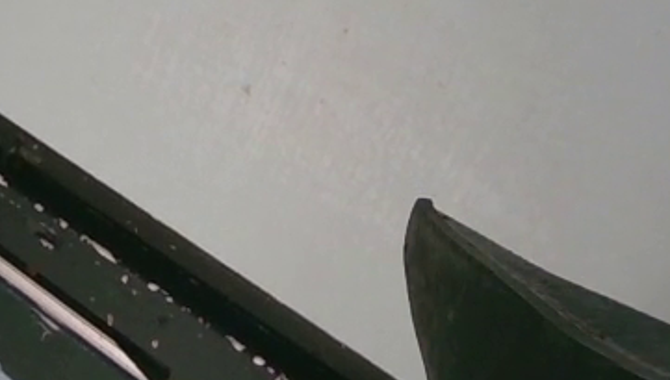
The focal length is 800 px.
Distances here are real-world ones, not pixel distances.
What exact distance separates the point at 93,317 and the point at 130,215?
66 millimetres

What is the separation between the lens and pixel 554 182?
33.9 cm

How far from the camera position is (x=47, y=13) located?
15.46 inches

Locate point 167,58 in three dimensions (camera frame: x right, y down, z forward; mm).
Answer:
(-81, -64, 378)

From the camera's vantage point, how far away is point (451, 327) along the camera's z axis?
0.426 ft

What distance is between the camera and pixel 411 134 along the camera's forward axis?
0.351 m

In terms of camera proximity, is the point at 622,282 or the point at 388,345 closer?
the point at 622,282

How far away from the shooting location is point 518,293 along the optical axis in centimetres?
10.7

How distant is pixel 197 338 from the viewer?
41.8 centimetres

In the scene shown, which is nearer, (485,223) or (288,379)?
(485,223)

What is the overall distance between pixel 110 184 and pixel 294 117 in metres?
0.113

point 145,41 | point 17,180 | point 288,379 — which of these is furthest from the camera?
point 17,180

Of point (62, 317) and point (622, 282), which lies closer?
point (622, 282)

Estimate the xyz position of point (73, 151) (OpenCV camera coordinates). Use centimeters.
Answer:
(-14.0, -2.0, 41.3)

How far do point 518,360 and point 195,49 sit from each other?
0.292 meters

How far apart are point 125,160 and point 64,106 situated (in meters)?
0.045

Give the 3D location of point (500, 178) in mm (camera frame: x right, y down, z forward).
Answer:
(65, -5, 345)

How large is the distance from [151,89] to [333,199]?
0.104 meters

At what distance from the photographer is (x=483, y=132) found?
341mm

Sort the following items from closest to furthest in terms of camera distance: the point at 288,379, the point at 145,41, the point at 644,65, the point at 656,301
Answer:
1. the point at 644,65
2. the point at 656,301
3. the point at 145,41
4. the point at 288,379

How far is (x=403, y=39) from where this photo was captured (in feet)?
1.113

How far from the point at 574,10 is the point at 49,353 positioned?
1.092 ft

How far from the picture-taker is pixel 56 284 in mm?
441
